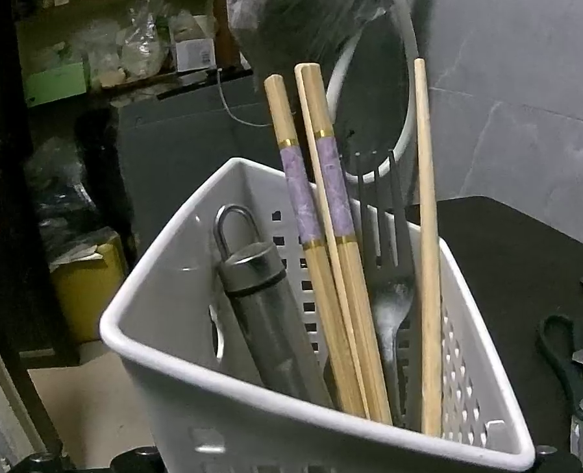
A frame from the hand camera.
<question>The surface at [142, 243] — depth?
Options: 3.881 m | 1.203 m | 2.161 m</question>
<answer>1.203 m</answer>
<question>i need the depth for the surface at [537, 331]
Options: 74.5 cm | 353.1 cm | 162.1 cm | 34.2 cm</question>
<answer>34.2 cm</answer>
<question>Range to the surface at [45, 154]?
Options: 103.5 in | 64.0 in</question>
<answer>64.0 in</answer>
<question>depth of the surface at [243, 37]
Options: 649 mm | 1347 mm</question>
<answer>649 mm</answer>
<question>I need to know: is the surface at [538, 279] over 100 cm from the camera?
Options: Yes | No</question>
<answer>No</answer>
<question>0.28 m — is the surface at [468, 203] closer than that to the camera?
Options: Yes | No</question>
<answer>No</answer>
